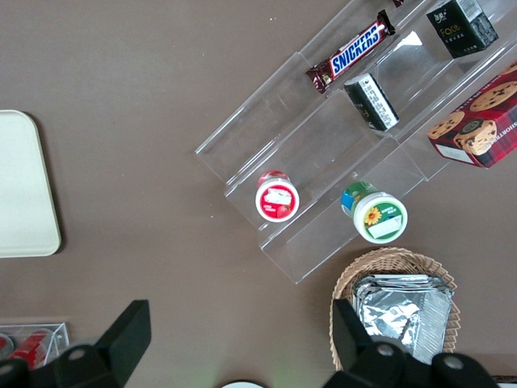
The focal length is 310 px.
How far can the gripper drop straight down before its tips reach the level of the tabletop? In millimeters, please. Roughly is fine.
Approximately 412 mm
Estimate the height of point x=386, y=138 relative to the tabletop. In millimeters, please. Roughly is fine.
Approximately 141 mm
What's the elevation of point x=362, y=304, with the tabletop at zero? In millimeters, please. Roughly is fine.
Approximately 77 mm
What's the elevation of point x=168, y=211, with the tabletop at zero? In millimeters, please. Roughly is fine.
Approximately 0 mm
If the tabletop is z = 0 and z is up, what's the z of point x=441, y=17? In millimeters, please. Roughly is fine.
Approximately 117 mm
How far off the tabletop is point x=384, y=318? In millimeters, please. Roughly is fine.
Approximately 68 mm
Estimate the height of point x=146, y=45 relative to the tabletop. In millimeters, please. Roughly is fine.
Approximately 0 mm
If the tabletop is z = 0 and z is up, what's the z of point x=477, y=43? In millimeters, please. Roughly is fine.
Approximately 141 mm
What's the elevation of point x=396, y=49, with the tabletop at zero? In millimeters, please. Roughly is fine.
Approximately 15 mm
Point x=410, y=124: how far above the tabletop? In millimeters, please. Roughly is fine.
Approximately 144 mm
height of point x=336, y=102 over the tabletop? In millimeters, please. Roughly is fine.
Approximately 82 mm
